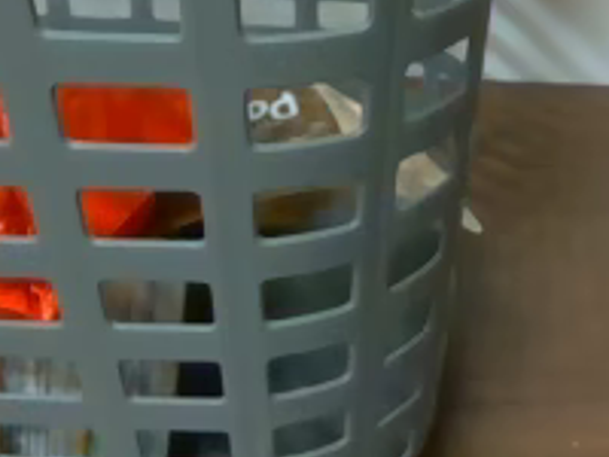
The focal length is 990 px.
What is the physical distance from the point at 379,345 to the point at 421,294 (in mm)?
18

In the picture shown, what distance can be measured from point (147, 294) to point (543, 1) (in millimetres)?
424

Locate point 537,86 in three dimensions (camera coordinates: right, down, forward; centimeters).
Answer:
(14.8, -9.0, 61.1)

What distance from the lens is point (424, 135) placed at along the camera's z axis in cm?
21.5

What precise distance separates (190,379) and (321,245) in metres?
0.058

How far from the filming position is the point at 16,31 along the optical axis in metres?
0.187

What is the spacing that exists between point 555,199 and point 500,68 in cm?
15.1

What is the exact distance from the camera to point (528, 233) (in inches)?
18.24

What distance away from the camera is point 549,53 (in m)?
0.602

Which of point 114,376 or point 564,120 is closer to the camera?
point 114,376

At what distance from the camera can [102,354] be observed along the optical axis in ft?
0.771

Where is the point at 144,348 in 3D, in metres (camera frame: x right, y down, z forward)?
(-0.034, 0.027, 0.232)

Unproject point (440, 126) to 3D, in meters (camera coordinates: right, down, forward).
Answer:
(0.031, -0.023, 0.219)

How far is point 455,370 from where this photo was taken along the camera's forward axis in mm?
384

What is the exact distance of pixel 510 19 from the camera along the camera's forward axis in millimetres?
595

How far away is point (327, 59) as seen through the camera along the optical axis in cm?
18.6

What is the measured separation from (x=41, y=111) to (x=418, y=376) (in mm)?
126

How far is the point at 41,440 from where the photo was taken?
0.267 m
